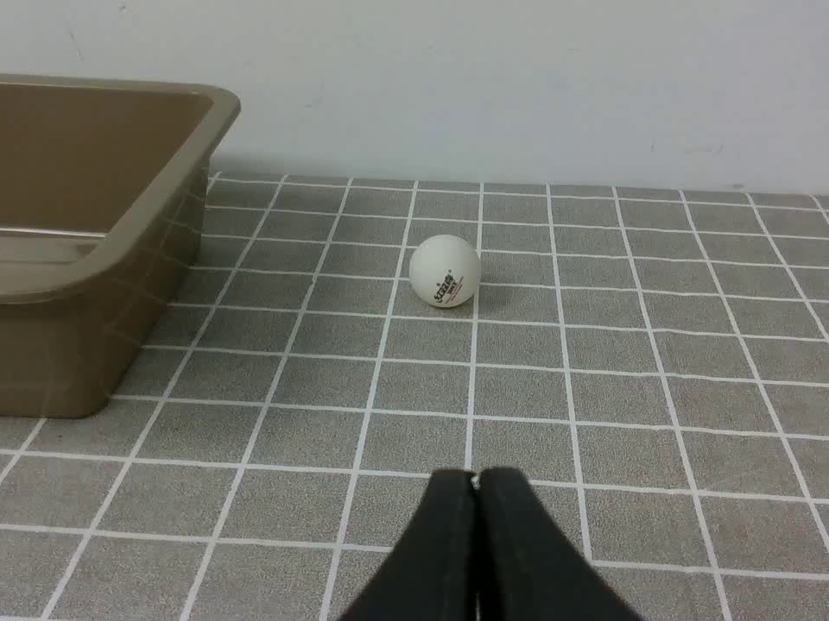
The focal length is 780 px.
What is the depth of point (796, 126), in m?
0.565
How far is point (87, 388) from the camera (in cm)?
35.7
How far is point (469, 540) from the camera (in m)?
0.093
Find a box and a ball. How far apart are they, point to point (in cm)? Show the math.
Box: pixel (98, 266), depth ≈ 30.3 cm
Ball: pixel (445, 270), depth ≈ 43.8 cm
Difference across the image ≈ 13.2 cm
Depth difference = 43.8 − 30.3 = 13.5 cm
Distance = √(difference across the image² + depth difference²) = √(13.2² + 13.5²) = 18.9 cm
